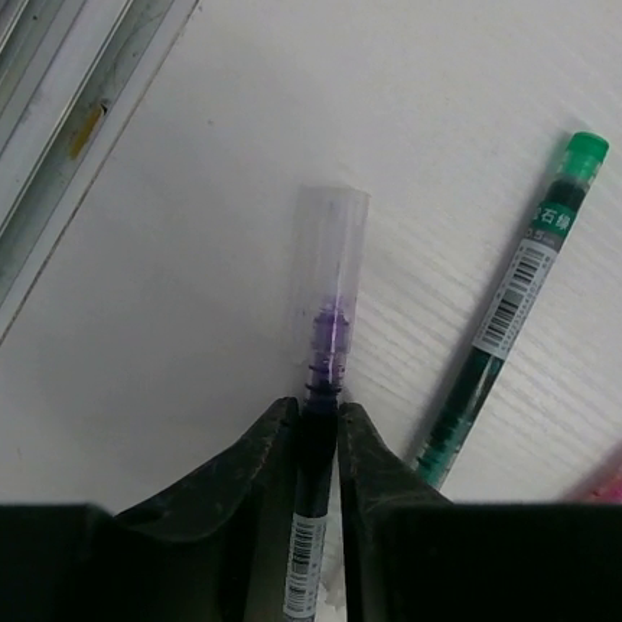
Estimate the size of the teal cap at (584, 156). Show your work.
Physical size ≈ 1.1 cm
Edge pixels: (577, 179), (591, 135)
Apparent size = √((591 − 577)² + (179 − 135)²) = 46 px
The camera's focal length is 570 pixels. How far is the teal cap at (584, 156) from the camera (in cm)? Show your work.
Distance from the camera = focal length × physical size ÷ apparent size = 570 × 1.1 ÷ 46 = 13.6 cm
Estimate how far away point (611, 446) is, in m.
0.157
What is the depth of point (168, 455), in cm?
14.8
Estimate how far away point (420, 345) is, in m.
0.147
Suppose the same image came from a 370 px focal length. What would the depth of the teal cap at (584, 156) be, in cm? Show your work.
Distance from the camera = focal length × physical size ÷ apparent size = 370 × 1.1 ÷ 46 = 8.8 cm
